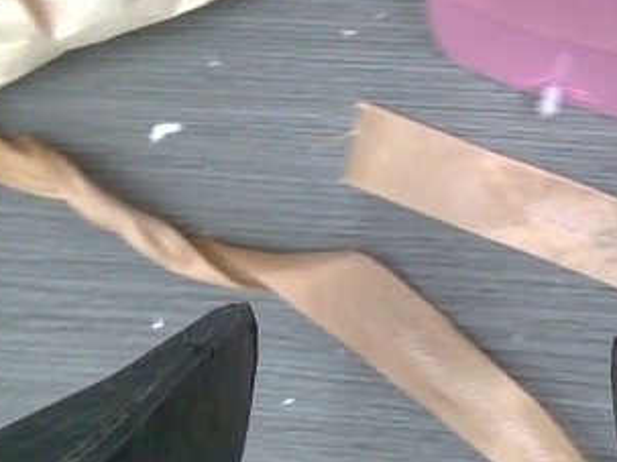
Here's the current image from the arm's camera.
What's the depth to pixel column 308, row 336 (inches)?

Maybe 11.3 in.

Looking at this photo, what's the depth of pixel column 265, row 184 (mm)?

That's 291 mm.

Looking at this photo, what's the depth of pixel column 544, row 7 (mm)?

202 mm from the camera.

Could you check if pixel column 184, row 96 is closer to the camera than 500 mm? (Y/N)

Y.

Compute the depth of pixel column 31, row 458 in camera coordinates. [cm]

Maybe 9.0 cm.

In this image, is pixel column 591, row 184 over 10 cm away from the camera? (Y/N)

Y.

